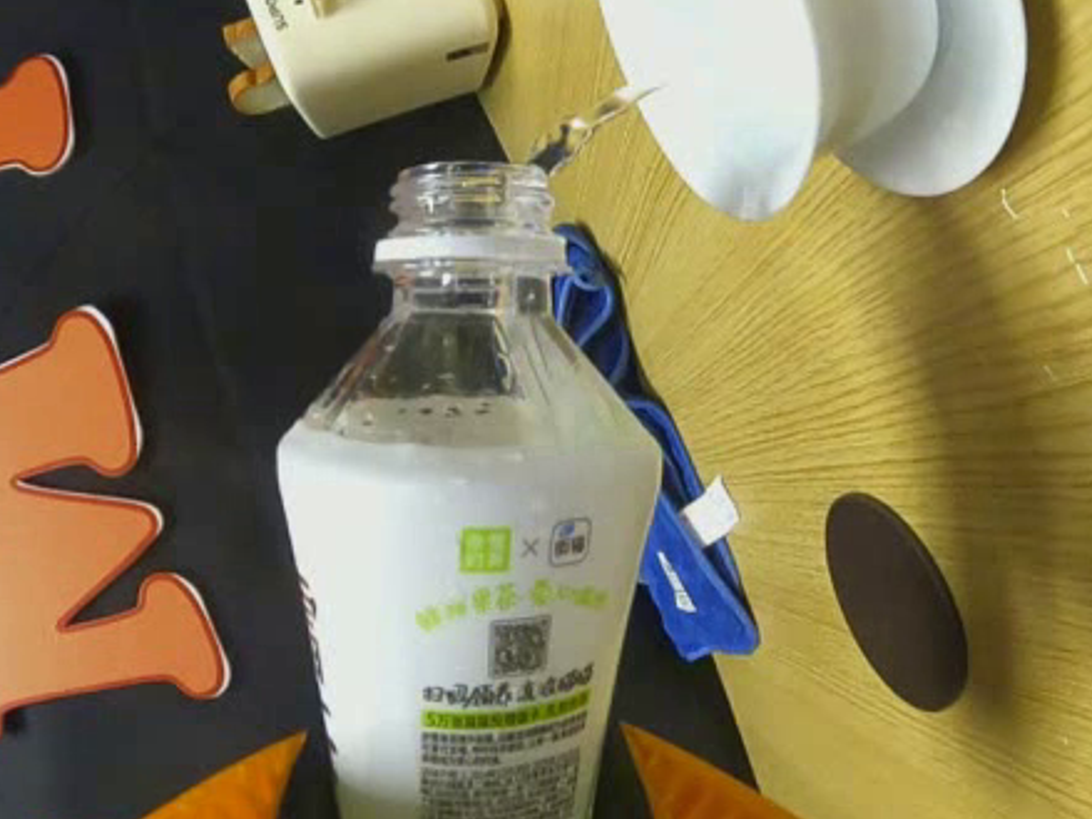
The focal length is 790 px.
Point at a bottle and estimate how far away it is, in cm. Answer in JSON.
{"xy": [471, 464], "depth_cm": 9.5}
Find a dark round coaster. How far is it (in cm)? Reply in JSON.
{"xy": [891, 588], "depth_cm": 26.1}
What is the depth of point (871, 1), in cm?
10.7
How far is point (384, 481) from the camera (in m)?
0.096
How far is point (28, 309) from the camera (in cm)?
61.3
